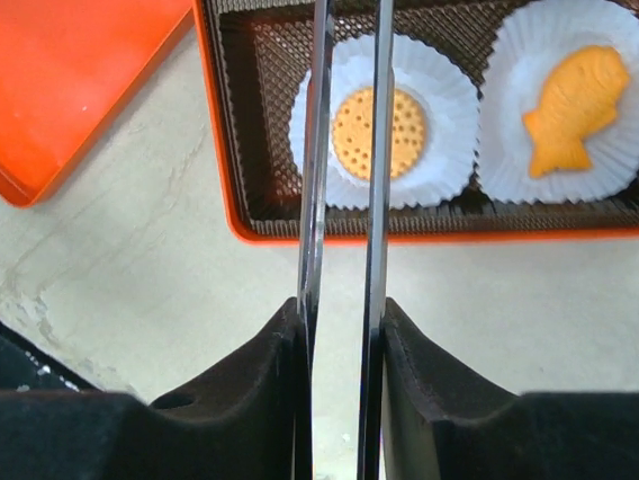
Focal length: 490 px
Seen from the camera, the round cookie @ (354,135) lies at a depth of 24.9 centimetres.
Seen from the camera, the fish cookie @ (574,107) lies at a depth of 21.8 centimetres.
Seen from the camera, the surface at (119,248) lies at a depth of 32.1 centimetres.
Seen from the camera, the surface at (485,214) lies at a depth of 22.6 centimetres.
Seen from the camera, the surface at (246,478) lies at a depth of 6.0 centimetres.
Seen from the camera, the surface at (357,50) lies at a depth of 23.8 centimetres.
